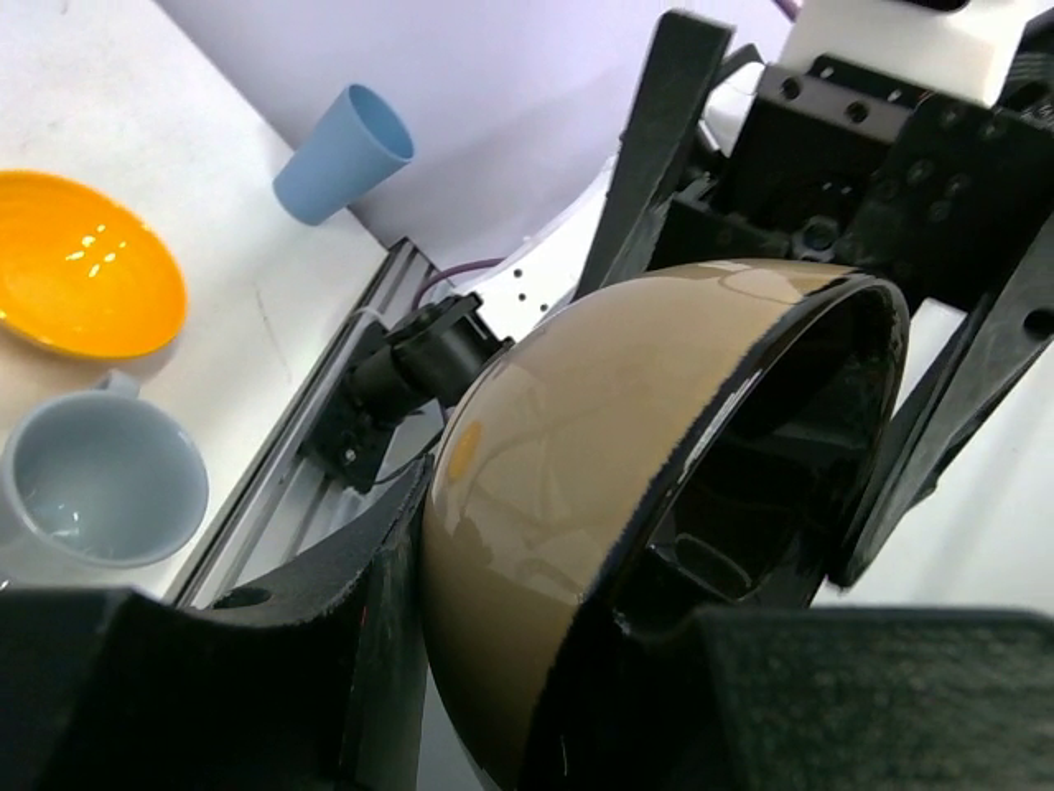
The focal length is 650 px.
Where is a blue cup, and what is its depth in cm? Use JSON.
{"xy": [359, 144], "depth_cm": 58.0}
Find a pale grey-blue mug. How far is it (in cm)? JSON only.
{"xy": [104, 478], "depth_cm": 33.0}
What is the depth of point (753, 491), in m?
0.150
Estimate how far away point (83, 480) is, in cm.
32.6
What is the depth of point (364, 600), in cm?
7.4
